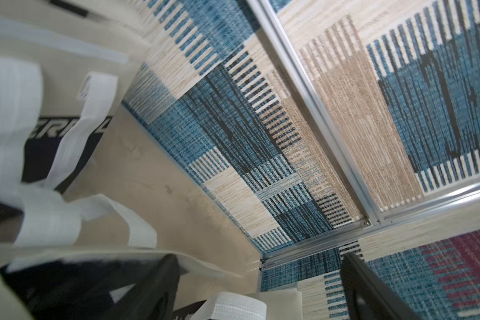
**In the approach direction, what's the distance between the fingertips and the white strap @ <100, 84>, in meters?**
0.126 meters more.

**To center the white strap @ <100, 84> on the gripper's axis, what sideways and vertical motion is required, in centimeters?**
It's 14.6 centimeters to the left and 5.6 centimeters up.

